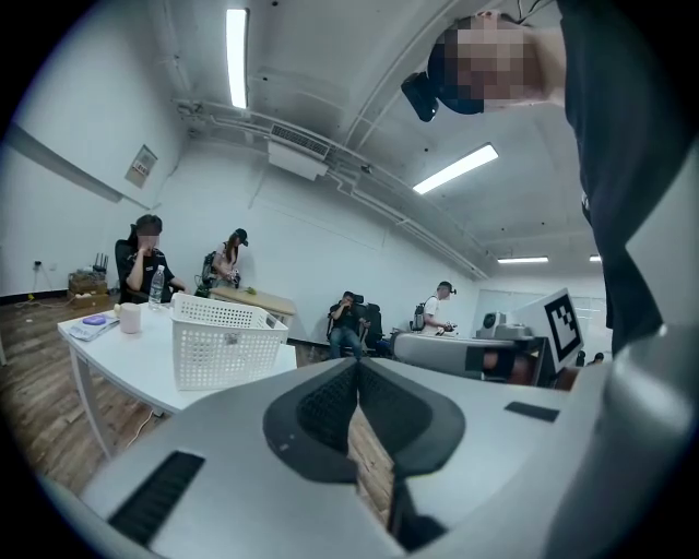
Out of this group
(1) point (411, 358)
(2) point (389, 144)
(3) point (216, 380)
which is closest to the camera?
(1) point (411, 358)

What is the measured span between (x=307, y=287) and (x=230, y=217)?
69.47 inches

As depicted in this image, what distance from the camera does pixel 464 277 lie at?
4641 mm

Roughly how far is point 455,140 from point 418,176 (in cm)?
105.5

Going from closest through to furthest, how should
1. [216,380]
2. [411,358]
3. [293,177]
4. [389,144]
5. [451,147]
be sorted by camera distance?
1. [411,358]
2. [216,380]
3. [451,147]
4. [389,144]
5. [293,177]

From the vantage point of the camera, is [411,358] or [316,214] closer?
[411,358]

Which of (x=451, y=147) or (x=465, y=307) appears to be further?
(x=465, y=307)

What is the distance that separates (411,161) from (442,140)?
700 mm

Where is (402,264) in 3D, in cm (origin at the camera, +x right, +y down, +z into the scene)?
(111.0, -30.1, 361.3)

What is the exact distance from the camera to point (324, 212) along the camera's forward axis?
9.578 ft

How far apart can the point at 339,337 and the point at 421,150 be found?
328.4 cm

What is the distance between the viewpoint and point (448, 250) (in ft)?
11.64

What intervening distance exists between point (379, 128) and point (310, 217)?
73.84 inches

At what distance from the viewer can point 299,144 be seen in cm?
187.9

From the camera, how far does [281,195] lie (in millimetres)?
2585

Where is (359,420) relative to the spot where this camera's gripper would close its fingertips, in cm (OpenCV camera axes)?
(5.8, 132.8, 119.0)

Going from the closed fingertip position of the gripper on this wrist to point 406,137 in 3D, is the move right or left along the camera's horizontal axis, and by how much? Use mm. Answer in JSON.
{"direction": "right", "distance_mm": 827}

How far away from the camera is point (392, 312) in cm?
352.1

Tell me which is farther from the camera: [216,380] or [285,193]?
[285,193]

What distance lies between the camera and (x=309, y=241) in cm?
282.7

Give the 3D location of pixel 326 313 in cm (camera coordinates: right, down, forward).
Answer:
(-49.4, 65.7, 296.2)

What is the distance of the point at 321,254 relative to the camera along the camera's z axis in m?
2.92

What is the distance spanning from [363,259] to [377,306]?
98.9cm

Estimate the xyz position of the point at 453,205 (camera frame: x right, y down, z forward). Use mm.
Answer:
(2307, -1661, 3267)

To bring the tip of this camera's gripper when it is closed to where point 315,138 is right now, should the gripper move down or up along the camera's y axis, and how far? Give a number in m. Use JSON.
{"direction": "up", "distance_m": 2.121}

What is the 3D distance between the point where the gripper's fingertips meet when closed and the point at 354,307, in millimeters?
2712

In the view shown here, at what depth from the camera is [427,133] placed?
6.078 feet
